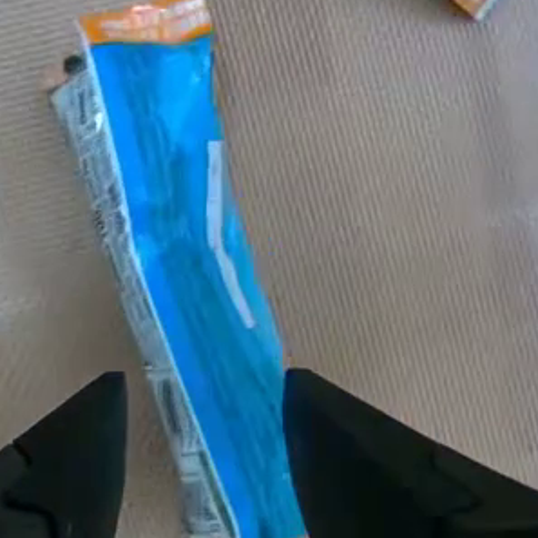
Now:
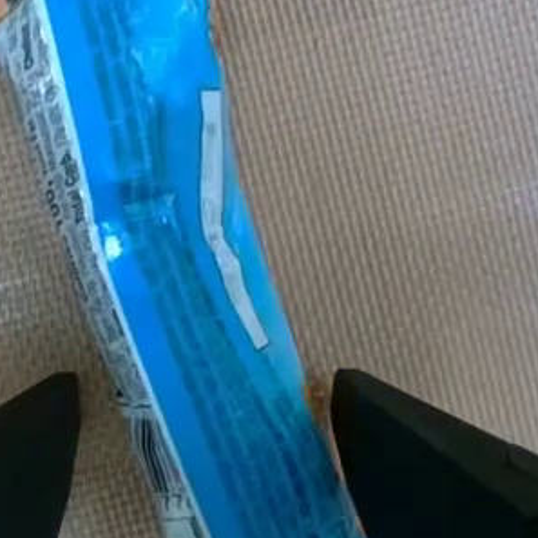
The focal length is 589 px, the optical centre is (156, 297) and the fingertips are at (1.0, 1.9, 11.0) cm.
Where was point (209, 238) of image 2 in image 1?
[212, 247]
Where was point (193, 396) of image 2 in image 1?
[202, 361]
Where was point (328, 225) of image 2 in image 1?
[301, 243]
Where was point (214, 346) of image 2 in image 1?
[217, 325]
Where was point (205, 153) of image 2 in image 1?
[210, 186]
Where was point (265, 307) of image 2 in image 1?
[254, 297]
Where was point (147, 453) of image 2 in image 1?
[167, 404]
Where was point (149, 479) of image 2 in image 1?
[167, 423]
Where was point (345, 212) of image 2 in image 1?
[313, 234]
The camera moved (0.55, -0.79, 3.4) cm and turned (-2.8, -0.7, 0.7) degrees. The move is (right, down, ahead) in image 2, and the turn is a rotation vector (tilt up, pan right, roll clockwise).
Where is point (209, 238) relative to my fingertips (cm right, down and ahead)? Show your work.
In image 1: (212, 247)
Lens distortion: small
With the camera's turn undone = (212, 247) rotated by (2.8, 0.7, -0.7) degrees = (219, 217)
Shift in y = 217 − 238 = -21 px
Pixels from centre = 217 − 297 = -80 px
Depth = (focal length × move down − pixels from centre × move ahead) / shift = (589 × (-0.79) − (-80) × 3.4) / (-21) = (-465.31 − (-272)) / (-21) = -193.31 / (-21) = 9.2 cm
Right of the camera = (x − centre x) × depth / focal length = (209 − 156) × 9.2 / 589 = 0.8 cm
Down from the camera = (y − centre y) × depth / focal length = (238 − 297) × 9.2 / 589 = -0.9 cm
From the fingertips = (right, down, depth) − fingertips = (0.8, -0.9, 9.2) − (1.0, 1.9, 11.0) = (-0.2, -2.8, -1.8) cm
Would the fingertips close on that exact spot? no
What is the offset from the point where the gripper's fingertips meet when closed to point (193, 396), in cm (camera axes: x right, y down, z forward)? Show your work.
In image 1: (202, 361)
Lens distortion: small
With the camera's turn undone = (202, 361) rotated by (2.8, 0.7, -0.7) degrees = (210, 331)
Shift in y = 331 − 396 = -65 px
Pixels from centre = 331 − 297 = 34 px
Depth = (focal length × move down − pixels from centre × move ahead) / shift = (589 × (-0.79) − 34 × 3.4) / (-65) = (-465.31 − 115.6) / (-65) = -580.91 / (-65) = 8.9 cm
Right of the camera = (x − centre x) × depth / focal length = (193 − 156) × 8.9 / 589 = 0.6 cm
Down from the camera = (y − centre y) × depth / focal length = (396 − 297) × 8.9 / 589 = 1.5 cm
From the fingertips = (right, down, depth) − fingertips = (0.6, 1.5, 8.9) − (1.0, 1.9, 11.0) = (-0.4, -0.4, -2.1) cm
Would the fingertips close on that exact spot? maybe
